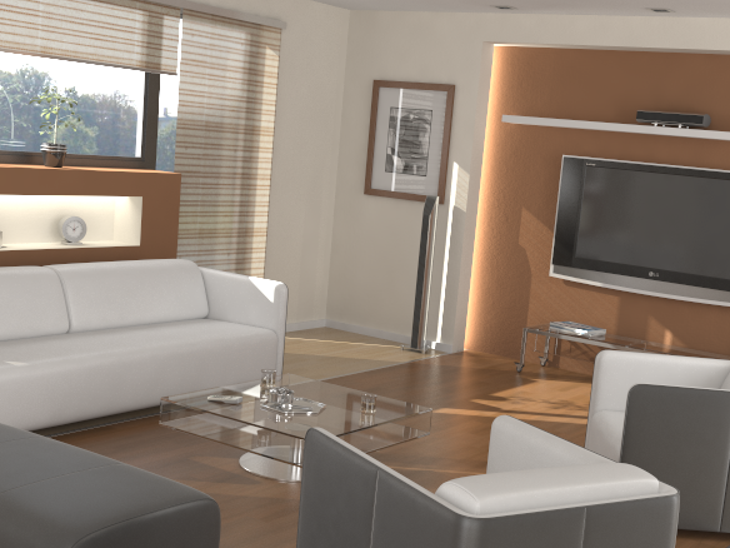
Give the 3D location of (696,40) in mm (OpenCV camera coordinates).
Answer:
(2154, -1512, 7152)

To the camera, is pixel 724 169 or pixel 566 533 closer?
pixel 566 533

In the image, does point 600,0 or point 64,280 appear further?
point 600,0

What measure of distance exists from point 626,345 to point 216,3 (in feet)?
11.8

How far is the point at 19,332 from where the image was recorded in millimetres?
5776

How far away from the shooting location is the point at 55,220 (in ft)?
22.9

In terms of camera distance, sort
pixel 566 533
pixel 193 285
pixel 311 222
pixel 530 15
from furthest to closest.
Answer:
pixel 311 222 > pixel 530 15 > pixel 193 285 > pixel 566 533

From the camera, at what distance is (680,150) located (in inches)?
295

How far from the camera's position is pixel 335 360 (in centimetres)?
772

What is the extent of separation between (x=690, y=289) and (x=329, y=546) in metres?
4.79

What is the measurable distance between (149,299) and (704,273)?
3.63 m

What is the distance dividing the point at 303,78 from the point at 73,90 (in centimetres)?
218

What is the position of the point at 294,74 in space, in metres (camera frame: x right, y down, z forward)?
(-0.52, -1.48, 8.35)

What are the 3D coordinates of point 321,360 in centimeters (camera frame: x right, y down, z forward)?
(-30, 60, 768)

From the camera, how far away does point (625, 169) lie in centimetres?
765

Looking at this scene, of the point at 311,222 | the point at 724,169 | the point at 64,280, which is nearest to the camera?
the point at 64,280

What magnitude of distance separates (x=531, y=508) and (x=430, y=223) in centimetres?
543

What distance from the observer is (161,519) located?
3542 mm

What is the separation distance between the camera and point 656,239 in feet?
24.7

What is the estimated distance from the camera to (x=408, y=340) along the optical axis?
8580 millimetres

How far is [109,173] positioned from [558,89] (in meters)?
3.24

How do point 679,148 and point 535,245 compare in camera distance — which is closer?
point 679,148

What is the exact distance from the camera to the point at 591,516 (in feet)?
9.40
